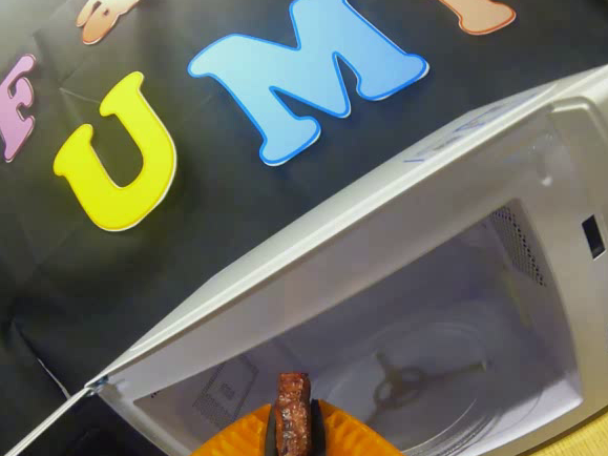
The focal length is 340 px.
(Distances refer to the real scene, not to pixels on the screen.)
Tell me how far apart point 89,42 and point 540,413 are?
105.5cm

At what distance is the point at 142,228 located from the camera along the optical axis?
1.944 ft

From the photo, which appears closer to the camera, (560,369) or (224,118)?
(560,369)

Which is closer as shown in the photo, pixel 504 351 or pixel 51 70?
pixel 504 351

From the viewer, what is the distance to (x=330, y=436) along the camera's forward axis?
9.9cm

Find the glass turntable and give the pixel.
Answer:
(453, 392)

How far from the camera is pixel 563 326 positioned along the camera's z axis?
142 millimetres

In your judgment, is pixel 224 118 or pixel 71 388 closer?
pixel 224 118

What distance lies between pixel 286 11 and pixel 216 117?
0.28 m

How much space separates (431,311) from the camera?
0.36 meters

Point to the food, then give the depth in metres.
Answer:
(293, 429), 0.097 metres

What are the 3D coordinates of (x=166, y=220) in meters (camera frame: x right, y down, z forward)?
(-0.246, -0.021, 0.585)

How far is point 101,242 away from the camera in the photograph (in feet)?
1.99

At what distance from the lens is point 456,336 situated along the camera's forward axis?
296 mm

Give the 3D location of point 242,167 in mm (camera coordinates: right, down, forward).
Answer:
(-101, -117, 558)

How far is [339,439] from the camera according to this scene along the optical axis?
0.317ft

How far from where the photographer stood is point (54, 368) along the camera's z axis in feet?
2.07

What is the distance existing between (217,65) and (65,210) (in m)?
0.47

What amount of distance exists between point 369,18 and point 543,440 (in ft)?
2.25
